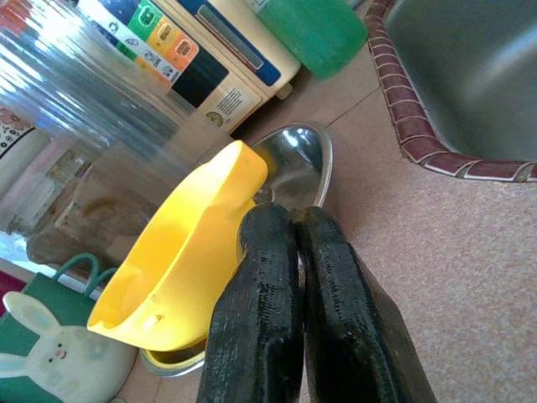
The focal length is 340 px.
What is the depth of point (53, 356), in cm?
22.4
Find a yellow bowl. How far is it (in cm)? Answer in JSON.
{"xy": [155, 306], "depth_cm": 15.7}
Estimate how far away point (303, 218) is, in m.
0.094
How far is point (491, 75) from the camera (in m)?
0.330
